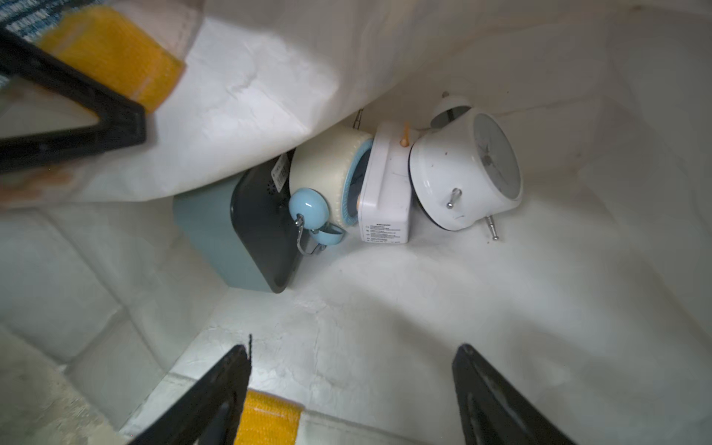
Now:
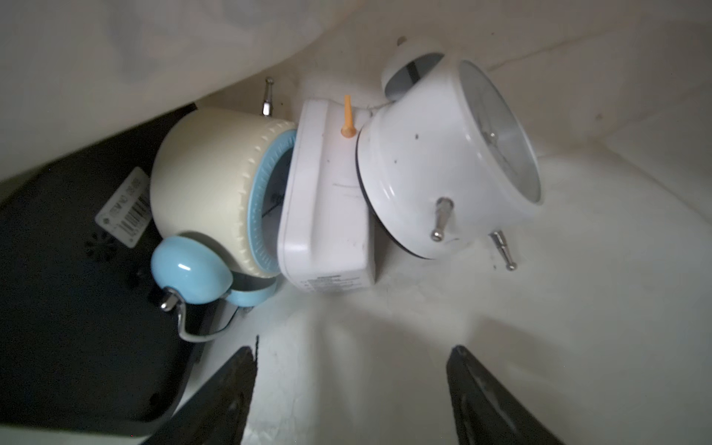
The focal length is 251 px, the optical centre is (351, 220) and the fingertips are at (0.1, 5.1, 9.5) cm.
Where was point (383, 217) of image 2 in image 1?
[420, 196]
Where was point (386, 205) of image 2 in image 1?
[423, 190]
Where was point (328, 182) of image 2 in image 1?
[390, 171]
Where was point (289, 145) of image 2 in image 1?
[369, 147]
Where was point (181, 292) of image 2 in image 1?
[304, 218]
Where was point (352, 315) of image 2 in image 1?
[391, 256]
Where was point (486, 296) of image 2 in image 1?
[477, 258]
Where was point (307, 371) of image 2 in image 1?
[360, 282]
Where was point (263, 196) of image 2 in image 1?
[352, 174]
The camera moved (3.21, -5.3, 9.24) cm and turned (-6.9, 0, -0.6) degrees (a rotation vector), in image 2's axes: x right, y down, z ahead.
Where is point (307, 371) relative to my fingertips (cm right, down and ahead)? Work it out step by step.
In image 1: (360, 282)
Lens distortion: small
Corrected for the turn = (360, 282) rotated by (6.9, 0, 0.6) degrees = (359, 251)
Parallax in y = 251 - 371 = -120 px
Pixels from centre = 251 - 220 = 31 px
Depth = (focal length * move down - pixels from centre * move ahead) / parallax = (251 * (-5.3) - 31 * 9.24) / (-120) = (-1330.3 - 286.44) / (-120) = -1616.74 / (-120) = 13.5 cm
Right of the camera: about -2.4 cm
Down from the camera: about 7.6 cm
Offset = (right, down, depth) - fingertips = (-2.4, 7.6, 13.5) - (0.1, 5.1, 9.5) = (-2.5, 2.5, 4.0) cm
Between the fingers? no
